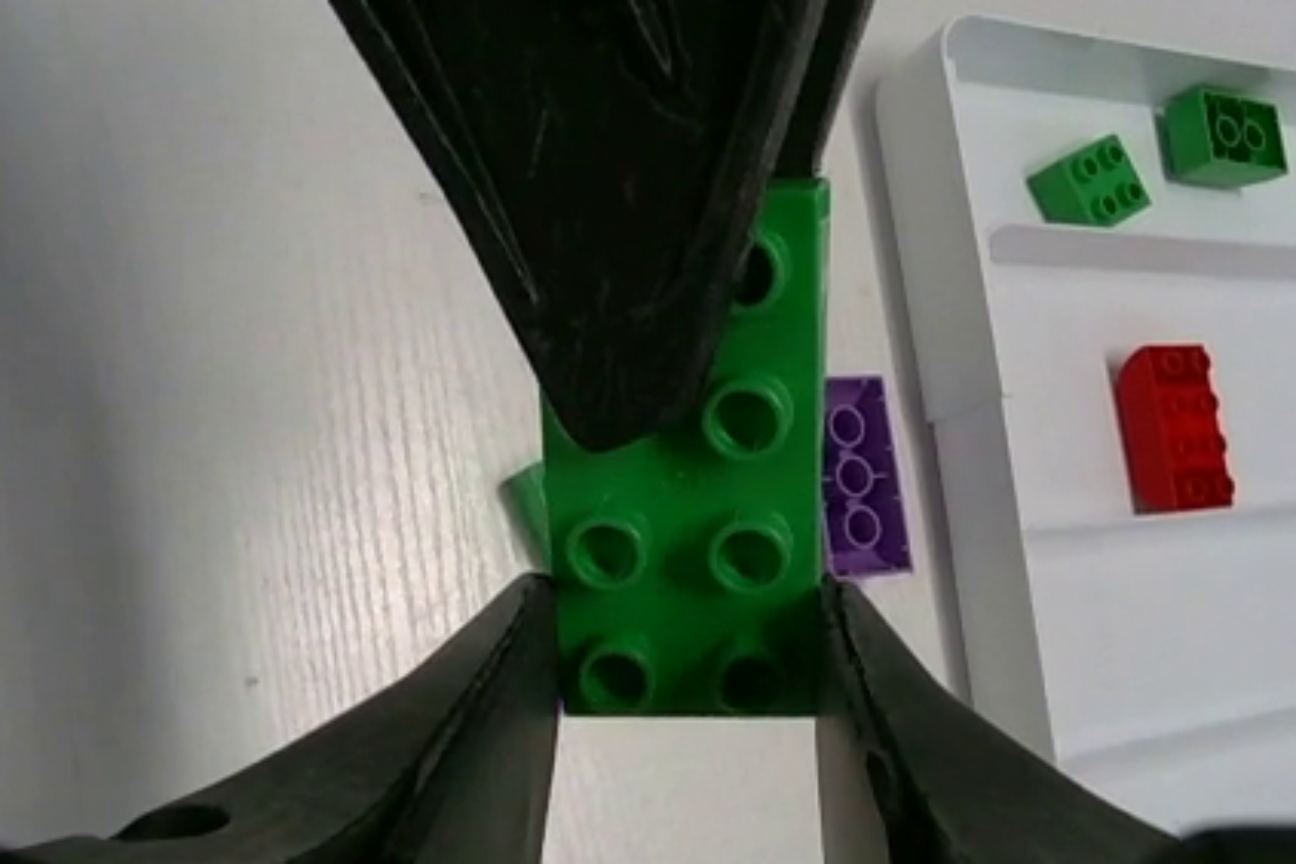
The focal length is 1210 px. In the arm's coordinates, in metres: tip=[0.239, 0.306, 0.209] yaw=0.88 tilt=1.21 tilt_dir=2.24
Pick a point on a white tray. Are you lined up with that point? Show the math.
White tray: pixel (1294, 654)
Spot straight below the gripper: (688, 608)
Gap right in the image ≈ 0.364 m
Gap up in the image ≈ 0.035 m (as if seen from straight overhead; perspective puts the point's pixel below the landing spot)
Image right, in the arm's axes = (cos(yaw), sin(yaw)) = (cos(0.88), sin(0.88)) = (0.637, 0.771)
Image up, in the arm's axes = (-sin(yaw), cos(yaw)) = (-0.771, 0.637)
Move = gap right × image right + gap up × image up = 0.364 × (0.637, 0.771) + 0.035 × (-0.771, 0.637) = (0.205, 0.303) m
Goal = tip + move = (0.239, 0.306) + (0.205, 0.303) = (0.444, 0.609) m
Length of the move = √(0.205² + 0.303²) = 0.366 m
Lined up (within 0.02 m)? 0.366 ≥ 0.02, so no
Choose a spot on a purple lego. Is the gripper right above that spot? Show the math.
Purple lego: pixel (856, 464)
Spot straight below the gripper: (688, 608)
Gap right in the image ≈ 0.143 m
Gap up in the image ≈ 0.080 m
Image right, in the arm's axes = (cos(yaw), sin(yaw)) = (cos(0.88), sin(0.88)) = (0.637, 0.771)
Image up, in the arm's axes = (-sin(yaw), cos(yaw)) = (-0.771, 0.637)
Move = gap right × image right + gap up × image up = 0.143 × (0.637, 0.771) + 0.080 × (-0.771, 0.637) = (0.029, 0.161) m
Goal = tip + move = (0.239, 0.306) + (0.029, 0.161) = (0.268, 0.467) m
Length of the move = √(0.029² + 0.161²) = 0.164 m
Lined up (within 0.02 m)? 0.164 ≥ 0.02, so no
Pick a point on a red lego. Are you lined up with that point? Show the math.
Red lego: pixel (1171, 433)
Spot straight below the gripper: (688, 608)
Gap right in the image ≈ 0.280 m
Gap up in the image ≈ 0.111 m
Image right, in the arm's axes = (cos(yaw), sin(yaw)) = (cos(0.88), sin(0.88)) = (0.637, 0.771)
Image up, in the arm's axes = (-sin(yaw), cos(yaw)) = (-0.771, 0.637)
Move = gap right × image right + gap up × image up = 0.280 × (0.637, 0.771) + 0.111 × (-0.771, 0.637) = (0.093, 0.287) m
Goal = tip + move = (0.239, 0.306) + (0.093, 0.287) = (0.332, 0.593) m
Length of the move = √(0.093² + 0.287²) = 0.302 m
Lined up (within 0.02 m)? 0.302 ≥ 0.02, so no
